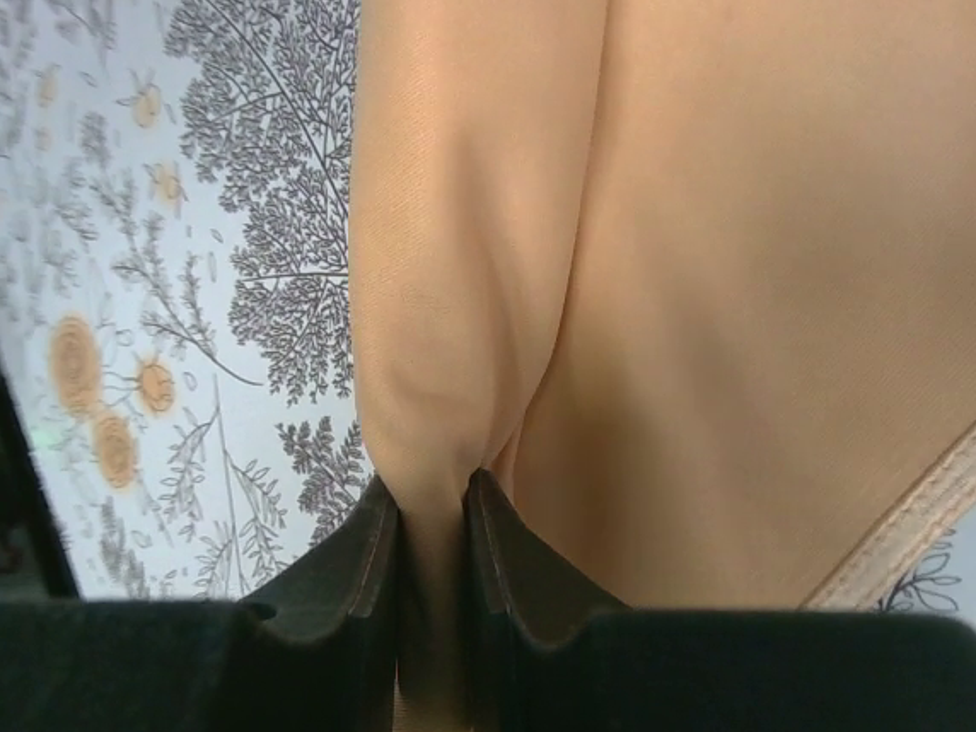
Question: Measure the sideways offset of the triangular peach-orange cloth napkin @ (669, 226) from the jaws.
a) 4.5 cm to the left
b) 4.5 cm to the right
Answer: b) 4.5 cm to the right

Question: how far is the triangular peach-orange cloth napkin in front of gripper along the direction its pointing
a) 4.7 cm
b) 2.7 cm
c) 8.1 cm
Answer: b) 2.7 cm

